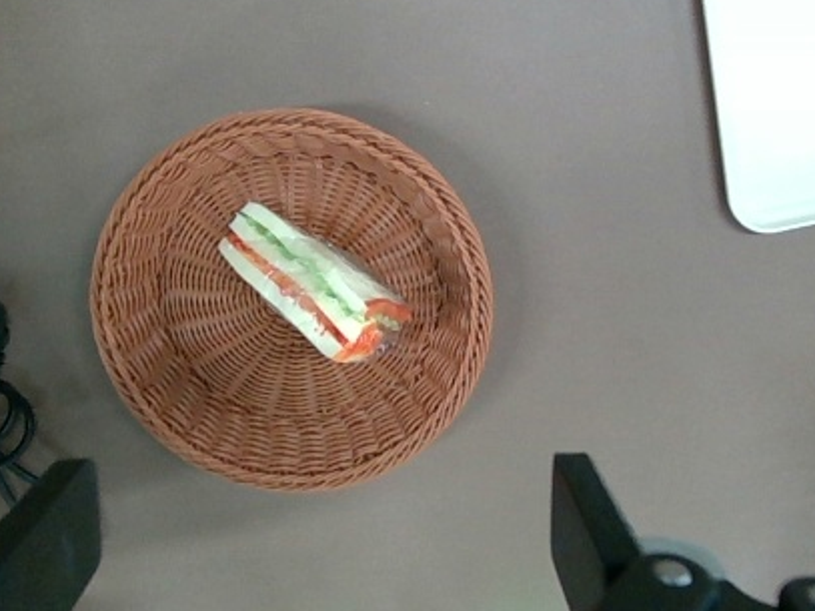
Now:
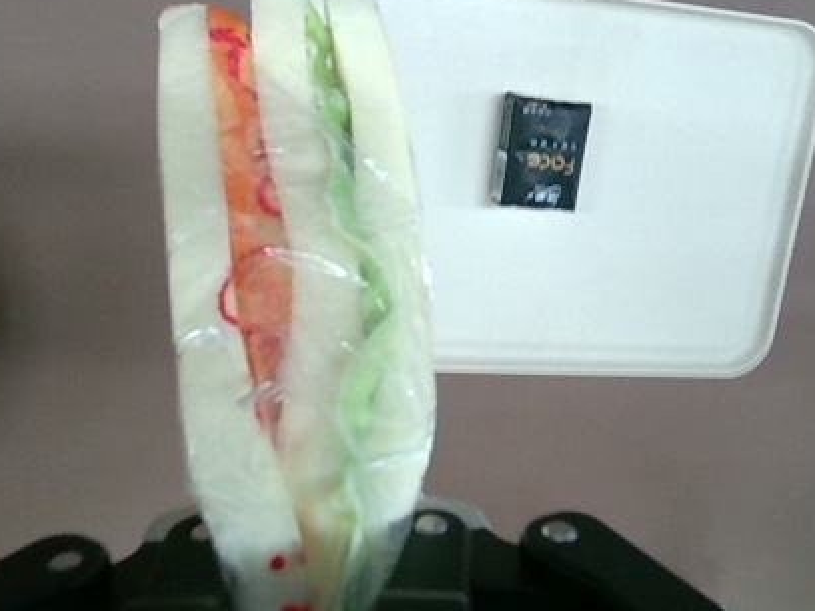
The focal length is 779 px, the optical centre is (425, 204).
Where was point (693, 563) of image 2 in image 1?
out of view
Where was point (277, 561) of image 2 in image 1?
moved
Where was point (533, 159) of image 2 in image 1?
out of view
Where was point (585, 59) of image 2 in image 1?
out of view
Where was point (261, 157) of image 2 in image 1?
out of view
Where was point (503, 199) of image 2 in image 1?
out of view
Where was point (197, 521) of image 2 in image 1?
on the gripper
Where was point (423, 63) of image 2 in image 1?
out of view
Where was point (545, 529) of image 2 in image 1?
on the gripper
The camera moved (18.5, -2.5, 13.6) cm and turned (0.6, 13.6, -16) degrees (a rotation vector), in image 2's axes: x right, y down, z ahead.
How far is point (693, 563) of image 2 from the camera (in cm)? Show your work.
Same point in image 1: out of view, so can't triangulate
Estimated depth: about 63.2 cm
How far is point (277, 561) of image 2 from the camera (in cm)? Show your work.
Same point in image 1: it moved, so can't triangulate
Estimated depth: about 10.3 cm
